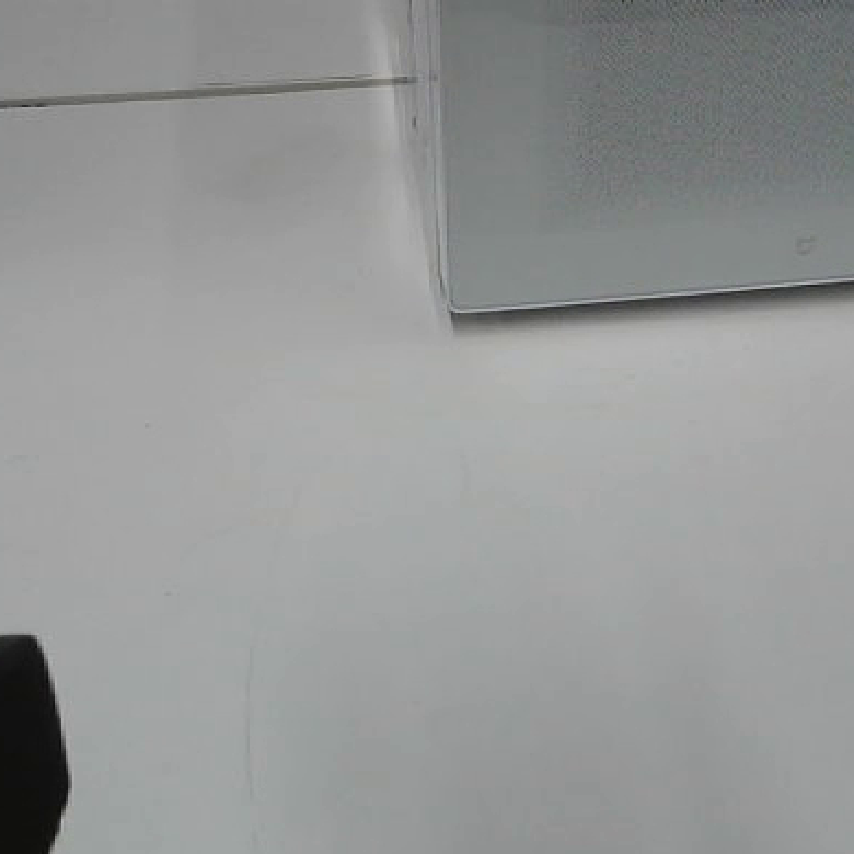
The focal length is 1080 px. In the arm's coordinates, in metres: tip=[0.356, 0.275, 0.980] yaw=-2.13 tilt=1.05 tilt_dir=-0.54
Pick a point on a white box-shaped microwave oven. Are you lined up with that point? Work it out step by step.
White box-shaped microwave oven: at (780, 132)
Going straight down, the gripper lands: below the image
Gap right in the image ≈ 0.127 m
Gap up in the image ≈ 0.372 m
Image right, in the arm's axes = (cos(yaw), sin(yaw)) = (cos(-2.13), sin(-2.13)) = (-0.531, -0.848)
Image up, in the arm's axes = (-sin(yaw), cos(yaw)) = (0.848, -0.531)
Move = gap right × image right + gap up × image up = 0.127 × (-0.531, -0.848) + 0.372 × (0.848, -0.531) = (0.248, -0.305) m
Target = tip + move = (0.356, 0.275) + (0.248, -0.305) = (0.604, -0.030) m
Distance to move = √(0.248² + (-0.305)²) = 0.393 m
Lined up (within 0.02 m)? 0.393 ≥ 0.02, so no
